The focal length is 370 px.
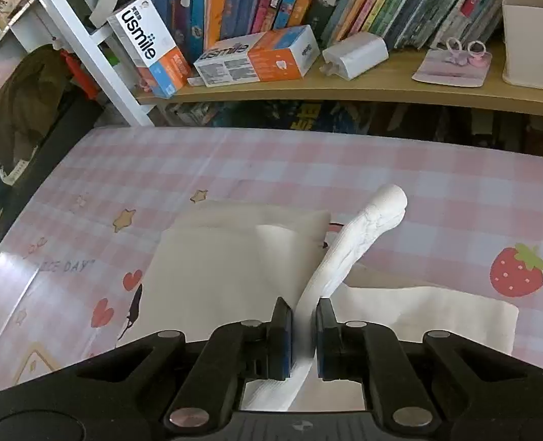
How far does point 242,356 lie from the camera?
0.087m

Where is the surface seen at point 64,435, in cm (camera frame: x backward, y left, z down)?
(-4.7, 3.4, 3.4)

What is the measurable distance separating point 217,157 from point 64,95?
461 millimetres

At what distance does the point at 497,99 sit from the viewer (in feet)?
0.844

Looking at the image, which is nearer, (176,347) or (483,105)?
(176,347)

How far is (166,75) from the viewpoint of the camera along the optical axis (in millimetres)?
480

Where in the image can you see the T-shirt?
(232,264)

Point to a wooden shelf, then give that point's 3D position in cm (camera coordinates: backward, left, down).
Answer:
(364, 89), at (-33.2, -8.5, -12.3)

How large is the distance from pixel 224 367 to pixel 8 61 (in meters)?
0.996

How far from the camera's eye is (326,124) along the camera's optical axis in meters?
0.481

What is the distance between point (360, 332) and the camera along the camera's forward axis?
0.303 feet

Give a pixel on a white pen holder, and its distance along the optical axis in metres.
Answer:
(534, 36), 0.209 metres

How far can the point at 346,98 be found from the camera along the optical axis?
1.155 feet

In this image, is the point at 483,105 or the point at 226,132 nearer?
the point at 483,105

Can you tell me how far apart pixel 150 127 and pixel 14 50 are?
0.587m

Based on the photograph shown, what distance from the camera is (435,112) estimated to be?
414 millimetres

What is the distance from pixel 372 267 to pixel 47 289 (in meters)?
0.400

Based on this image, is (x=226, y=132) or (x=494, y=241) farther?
(x=226, y=132)

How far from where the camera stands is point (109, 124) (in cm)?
66.9

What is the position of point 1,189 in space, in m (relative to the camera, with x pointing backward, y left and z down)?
(-0.659, 0.580, -0.063)
